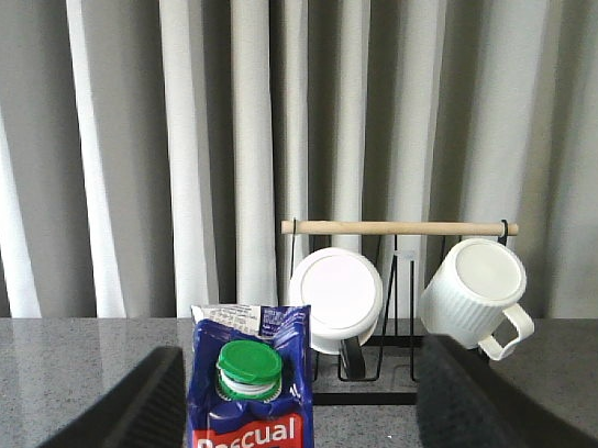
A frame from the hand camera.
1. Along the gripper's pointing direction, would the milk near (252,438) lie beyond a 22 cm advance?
No.
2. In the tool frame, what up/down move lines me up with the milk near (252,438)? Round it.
Down: 4 in.
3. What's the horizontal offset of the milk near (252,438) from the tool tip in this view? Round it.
Left: 1 in.
